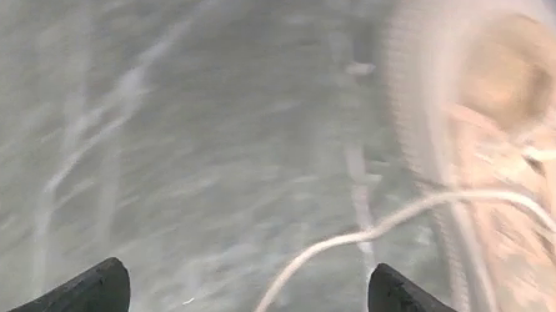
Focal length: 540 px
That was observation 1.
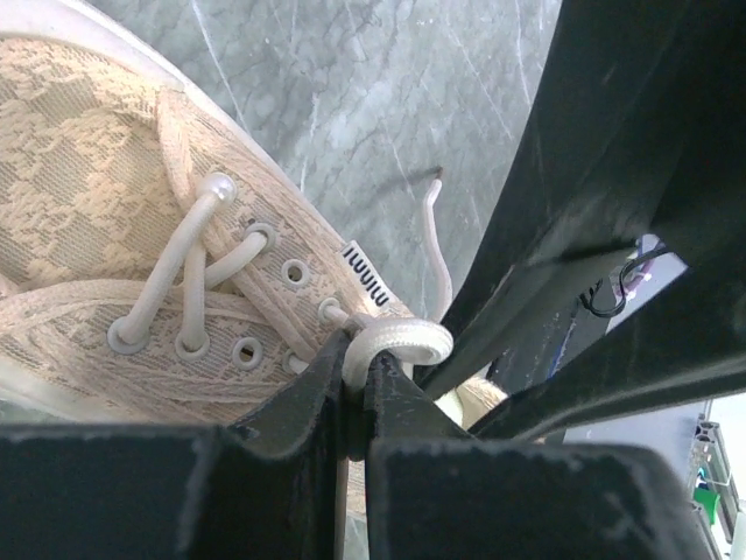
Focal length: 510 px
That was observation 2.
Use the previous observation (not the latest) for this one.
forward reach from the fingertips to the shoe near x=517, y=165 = 102 mm
